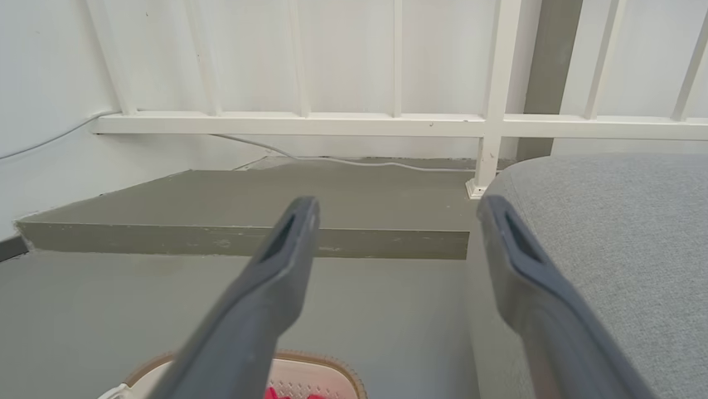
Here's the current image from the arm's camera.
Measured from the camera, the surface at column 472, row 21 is nine hundred fifty-four millimetres away.
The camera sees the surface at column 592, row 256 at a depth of three hundred forty-seven millimetres.
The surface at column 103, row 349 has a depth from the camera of seven hundred eleven millimetres.
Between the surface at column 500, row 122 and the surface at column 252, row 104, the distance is six hundred sixty-seven millimetres.
